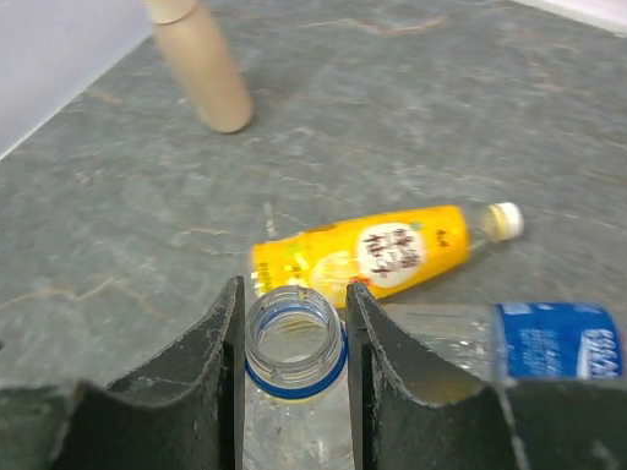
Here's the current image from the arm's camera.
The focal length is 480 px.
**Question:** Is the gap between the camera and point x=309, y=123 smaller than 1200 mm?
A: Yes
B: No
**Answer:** A

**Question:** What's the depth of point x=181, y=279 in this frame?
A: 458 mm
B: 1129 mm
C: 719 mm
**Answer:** A

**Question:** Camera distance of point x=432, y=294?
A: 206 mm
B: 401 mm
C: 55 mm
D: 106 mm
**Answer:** B

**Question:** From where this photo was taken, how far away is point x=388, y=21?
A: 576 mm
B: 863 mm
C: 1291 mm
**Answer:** A

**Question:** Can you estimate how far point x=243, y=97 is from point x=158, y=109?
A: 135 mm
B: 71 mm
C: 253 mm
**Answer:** A

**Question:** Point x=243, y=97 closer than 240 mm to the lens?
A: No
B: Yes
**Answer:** A

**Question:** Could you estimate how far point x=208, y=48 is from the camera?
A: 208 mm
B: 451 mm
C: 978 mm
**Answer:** B

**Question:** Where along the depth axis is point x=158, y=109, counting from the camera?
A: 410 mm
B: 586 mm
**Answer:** B

